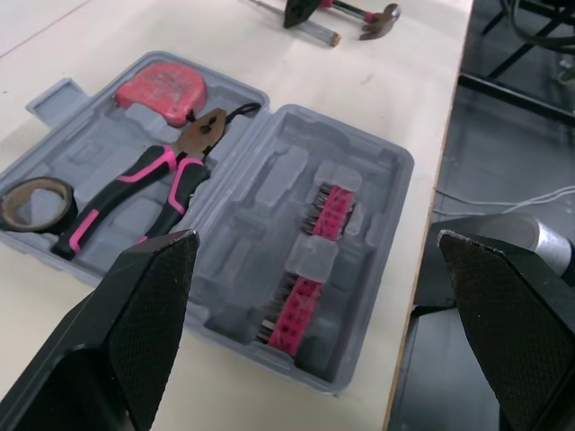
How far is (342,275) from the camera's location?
235 mm

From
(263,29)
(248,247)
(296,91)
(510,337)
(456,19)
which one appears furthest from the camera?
(456,19)

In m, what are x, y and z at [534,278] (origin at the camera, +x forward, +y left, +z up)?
(0.070, -0.048, -0.013)

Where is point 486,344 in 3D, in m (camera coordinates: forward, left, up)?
(0.079, -0.044, -0.029)

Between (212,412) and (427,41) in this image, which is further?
(427,41)

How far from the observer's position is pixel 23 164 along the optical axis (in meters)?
0.234

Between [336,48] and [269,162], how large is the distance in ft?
0.652

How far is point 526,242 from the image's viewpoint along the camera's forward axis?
1.160ft

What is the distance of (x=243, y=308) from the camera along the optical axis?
0.701 feet

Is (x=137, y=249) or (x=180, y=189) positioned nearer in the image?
(x=137, y=249)

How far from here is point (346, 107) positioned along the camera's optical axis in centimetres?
33.7

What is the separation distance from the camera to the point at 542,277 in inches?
2.76

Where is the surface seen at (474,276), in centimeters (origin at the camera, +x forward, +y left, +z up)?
(8.6, -4.5, -1.5)

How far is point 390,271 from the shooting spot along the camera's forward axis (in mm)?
251

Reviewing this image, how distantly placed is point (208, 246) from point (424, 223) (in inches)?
6.60

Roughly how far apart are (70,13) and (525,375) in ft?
1.475

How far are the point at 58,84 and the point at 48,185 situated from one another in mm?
76

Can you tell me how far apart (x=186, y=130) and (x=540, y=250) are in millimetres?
347

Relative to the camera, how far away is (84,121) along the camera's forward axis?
10.24 inches

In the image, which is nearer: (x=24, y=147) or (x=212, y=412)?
(x=212, y=412)

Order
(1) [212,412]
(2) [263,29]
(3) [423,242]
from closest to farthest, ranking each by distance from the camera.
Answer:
(1) [212,412] < (3) [423,242] < (2) [263,29]

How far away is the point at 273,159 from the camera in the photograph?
10.73 inches

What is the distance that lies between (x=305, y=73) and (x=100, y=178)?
0.717 feet
